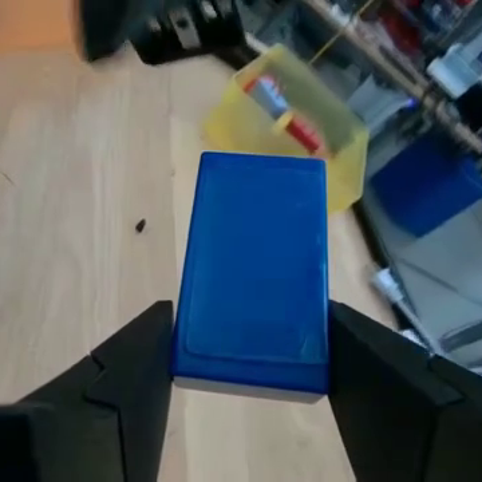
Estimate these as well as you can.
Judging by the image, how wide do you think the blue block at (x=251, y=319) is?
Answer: About 3.3 cm.
